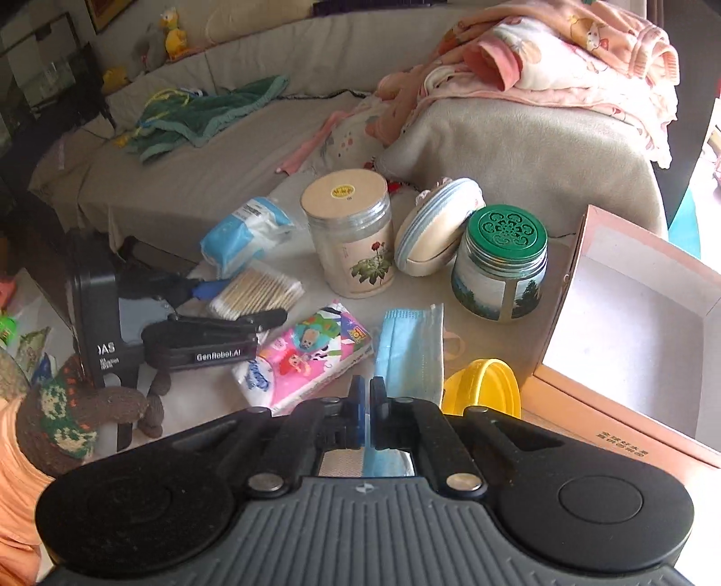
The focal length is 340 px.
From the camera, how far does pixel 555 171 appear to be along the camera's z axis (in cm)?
28.0

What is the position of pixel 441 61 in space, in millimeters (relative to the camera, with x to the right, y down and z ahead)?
(94, -295, 325)

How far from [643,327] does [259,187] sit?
2.190 ft

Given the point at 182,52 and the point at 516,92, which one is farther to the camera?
the point at 182,52

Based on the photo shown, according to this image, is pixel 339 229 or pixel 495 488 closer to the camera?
pixel 495 488

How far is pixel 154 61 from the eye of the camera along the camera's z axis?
111.2 centimetres

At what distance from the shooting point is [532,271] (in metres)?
0.232

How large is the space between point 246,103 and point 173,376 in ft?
3.107

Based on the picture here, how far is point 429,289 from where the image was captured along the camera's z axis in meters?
0.320

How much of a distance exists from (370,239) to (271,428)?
0.691 feet

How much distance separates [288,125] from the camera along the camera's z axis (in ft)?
2.554

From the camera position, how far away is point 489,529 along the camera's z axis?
0.043 meters

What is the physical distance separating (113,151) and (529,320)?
6.024ft

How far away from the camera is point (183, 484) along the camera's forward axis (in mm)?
50

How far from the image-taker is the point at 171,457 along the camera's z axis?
5.7 cm

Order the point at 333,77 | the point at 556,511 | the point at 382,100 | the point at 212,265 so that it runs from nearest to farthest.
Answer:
the point at 556,511
the point at 212,265
the point at 382,100
the point at 333,77

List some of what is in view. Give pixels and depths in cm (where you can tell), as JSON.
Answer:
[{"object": "open pink box", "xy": [631, 316], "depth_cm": 25.6}, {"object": "green-lidded jar", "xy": [503, 266], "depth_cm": 23.3}, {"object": "round pouch", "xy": [437, 239], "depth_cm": 25.8}, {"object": "beige-lidded jar", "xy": [349, 235], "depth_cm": 26.3}, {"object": "yellow lid", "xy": [482, 388]}, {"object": "colourful tissue pack", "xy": [307, 361], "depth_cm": 26.3}]

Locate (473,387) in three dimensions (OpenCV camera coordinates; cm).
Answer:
(5.8, 4.5, 17.0)
